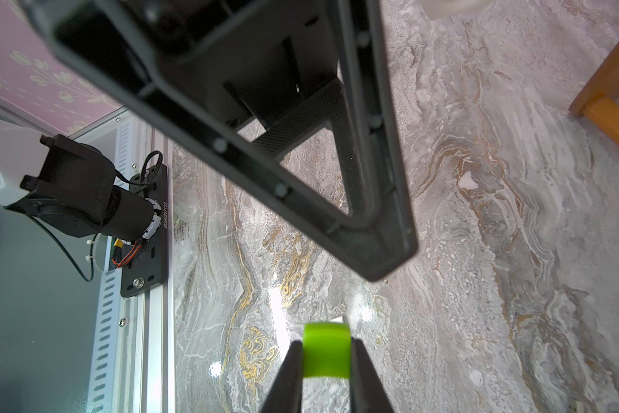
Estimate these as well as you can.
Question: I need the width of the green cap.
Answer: 0.017 m

